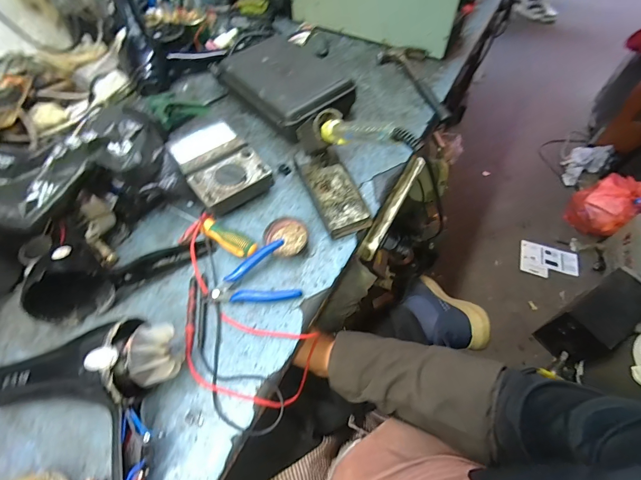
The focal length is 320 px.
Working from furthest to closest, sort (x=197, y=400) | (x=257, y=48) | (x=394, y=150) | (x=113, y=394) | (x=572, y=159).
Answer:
1. (x=572, y=159)
2. (x=257, y=48)
3. (x=394, y=150)
4. (x=197, y=400)
5. (x=113, y=394)

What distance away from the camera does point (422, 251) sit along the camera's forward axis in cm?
136.5

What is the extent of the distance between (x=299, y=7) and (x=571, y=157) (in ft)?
5.214

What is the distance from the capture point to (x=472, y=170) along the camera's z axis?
1654mm

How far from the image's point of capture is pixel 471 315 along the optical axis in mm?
617

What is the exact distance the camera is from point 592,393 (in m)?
0.321

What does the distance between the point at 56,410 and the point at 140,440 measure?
13.5cm

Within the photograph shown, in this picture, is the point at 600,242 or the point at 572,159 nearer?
the point at 600,242

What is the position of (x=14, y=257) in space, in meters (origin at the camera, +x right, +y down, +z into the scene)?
(-0.407, 0.024, 0.424)

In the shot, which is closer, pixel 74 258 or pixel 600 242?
pixel 74 258

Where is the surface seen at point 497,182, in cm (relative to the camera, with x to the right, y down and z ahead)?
(89.2, -28.9, 160.6)

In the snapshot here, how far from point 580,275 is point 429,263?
1.983ft

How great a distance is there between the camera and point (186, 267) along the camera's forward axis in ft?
1.472

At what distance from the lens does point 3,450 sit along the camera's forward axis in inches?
13.48

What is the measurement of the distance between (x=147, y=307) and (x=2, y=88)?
482 mm

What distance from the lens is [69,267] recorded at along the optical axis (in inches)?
14.77

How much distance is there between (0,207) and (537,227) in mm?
1743

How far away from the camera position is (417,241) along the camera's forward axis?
1368 mm

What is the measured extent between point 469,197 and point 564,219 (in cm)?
44.8

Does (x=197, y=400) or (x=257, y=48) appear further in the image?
(x=257, y=48)

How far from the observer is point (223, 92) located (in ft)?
2.183

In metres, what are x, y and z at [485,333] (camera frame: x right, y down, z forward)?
(0.311, 0.177, 0.602)

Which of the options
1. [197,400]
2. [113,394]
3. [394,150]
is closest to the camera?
[113,394]
